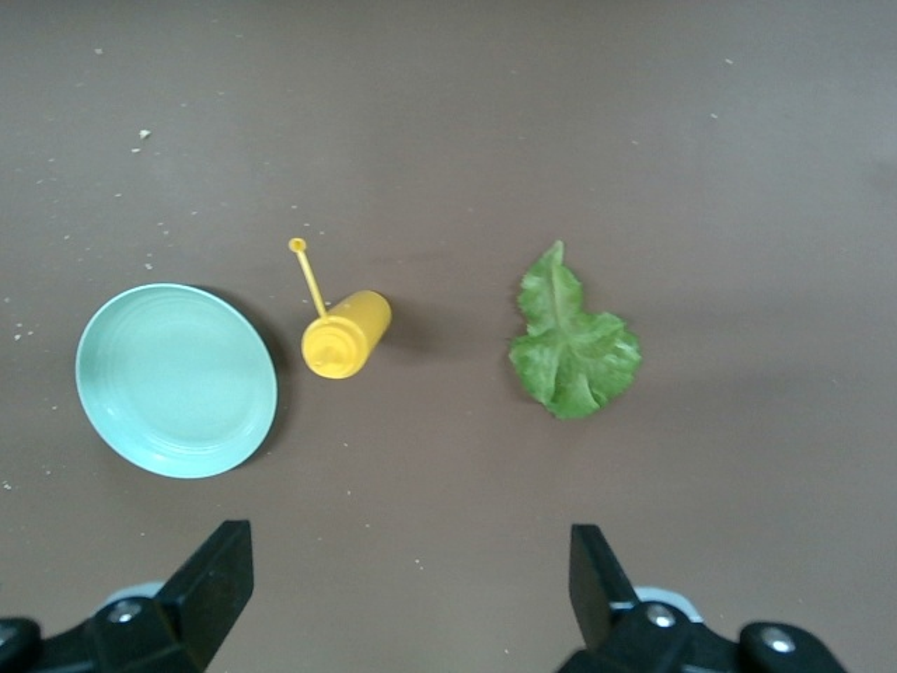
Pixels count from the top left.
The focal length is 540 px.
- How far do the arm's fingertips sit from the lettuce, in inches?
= 15.2
